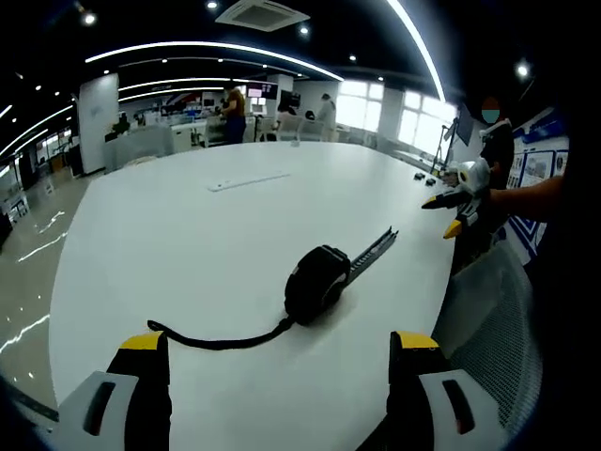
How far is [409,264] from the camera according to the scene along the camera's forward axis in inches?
13.70

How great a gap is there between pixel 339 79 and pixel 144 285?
6.646 meters

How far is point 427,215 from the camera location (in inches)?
22.68

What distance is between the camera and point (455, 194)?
0.334m

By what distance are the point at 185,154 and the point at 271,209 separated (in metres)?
0.731

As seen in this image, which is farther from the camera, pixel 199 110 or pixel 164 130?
pixel 199 110

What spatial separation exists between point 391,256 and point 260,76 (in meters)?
7.557

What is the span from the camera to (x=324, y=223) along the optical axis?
1.419 ft

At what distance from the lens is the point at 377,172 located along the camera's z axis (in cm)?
94.0

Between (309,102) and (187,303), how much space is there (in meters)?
7.054

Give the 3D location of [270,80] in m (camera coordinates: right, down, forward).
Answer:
(-0.590, -5.453, 5.240)

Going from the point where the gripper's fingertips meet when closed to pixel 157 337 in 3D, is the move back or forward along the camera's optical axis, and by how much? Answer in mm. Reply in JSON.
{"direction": "back", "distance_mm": 34}

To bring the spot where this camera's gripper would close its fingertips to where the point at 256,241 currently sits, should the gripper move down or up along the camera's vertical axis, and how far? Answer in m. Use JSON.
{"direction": "up", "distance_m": 0.053}

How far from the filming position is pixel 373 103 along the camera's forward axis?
13.795 ft

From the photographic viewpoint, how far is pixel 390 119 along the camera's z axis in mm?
4099

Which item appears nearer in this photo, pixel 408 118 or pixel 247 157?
pixel 247 157

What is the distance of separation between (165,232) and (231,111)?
9.834ft

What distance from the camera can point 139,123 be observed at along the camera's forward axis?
3604mm

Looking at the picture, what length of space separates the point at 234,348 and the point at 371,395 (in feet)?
0.541

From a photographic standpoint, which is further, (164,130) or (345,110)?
(345,110)

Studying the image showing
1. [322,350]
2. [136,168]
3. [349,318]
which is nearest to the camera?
[322,350]

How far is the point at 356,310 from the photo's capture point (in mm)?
254

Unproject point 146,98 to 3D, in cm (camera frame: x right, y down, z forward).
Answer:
(-413.5, -409.9, 356.2)

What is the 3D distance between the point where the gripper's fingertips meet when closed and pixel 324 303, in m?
0.119

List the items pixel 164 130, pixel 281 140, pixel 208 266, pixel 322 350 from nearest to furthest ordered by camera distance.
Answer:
pixel 322 350
pixel 208 266
pixel 164 130
pixel 281 140

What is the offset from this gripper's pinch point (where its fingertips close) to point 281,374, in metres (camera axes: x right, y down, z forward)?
(-0.011, 0.085, 0.061)

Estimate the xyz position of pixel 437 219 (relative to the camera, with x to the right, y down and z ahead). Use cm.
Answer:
(53.8, -7.1, 57.0)
